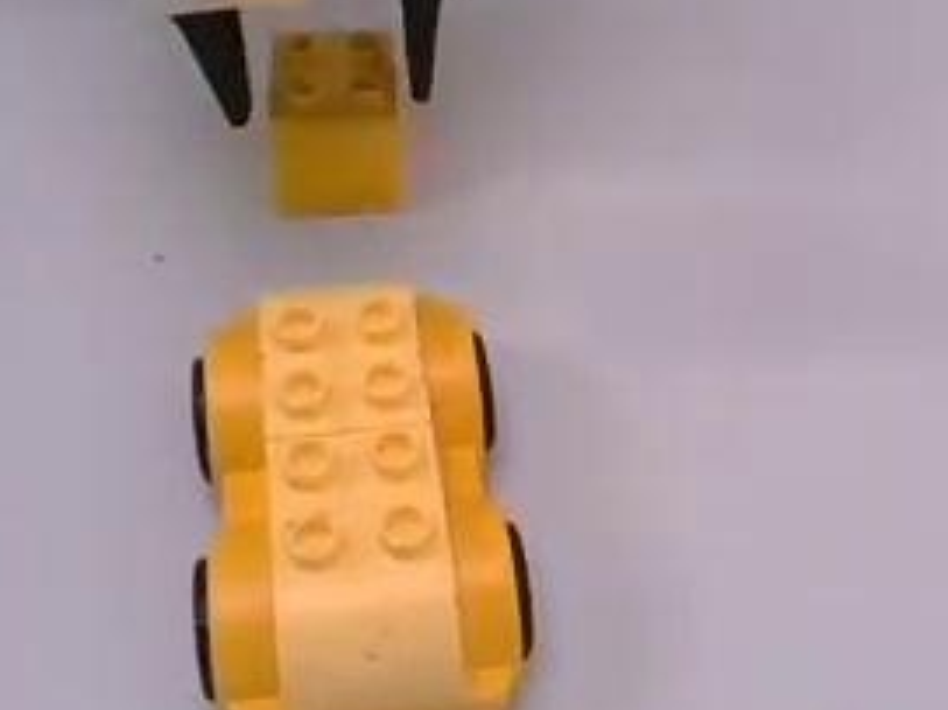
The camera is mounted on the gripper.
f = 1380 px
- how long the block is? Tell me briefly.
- Approximately 4.9 centimeters.
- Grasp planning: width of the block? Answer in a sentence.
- My estimate is 3.2 centimeters.
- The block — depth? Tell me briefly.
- Depth: 33.9 centimeters.
